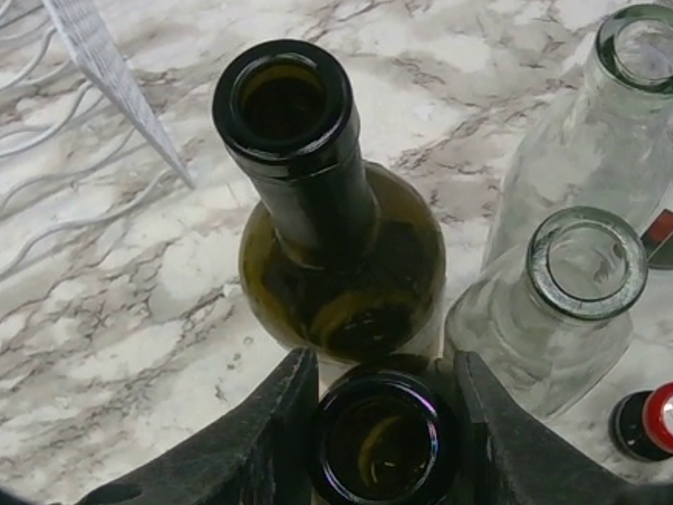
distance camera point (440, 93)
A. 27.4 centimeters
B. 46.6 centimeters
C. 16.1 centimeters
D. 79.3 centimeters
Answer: B
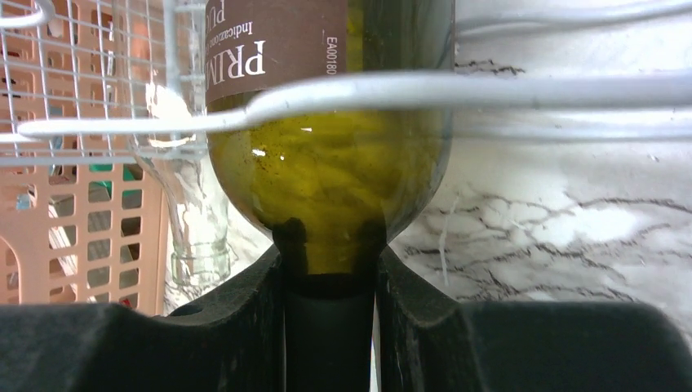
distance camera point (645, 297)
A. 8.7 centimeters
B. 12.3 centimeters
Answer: B
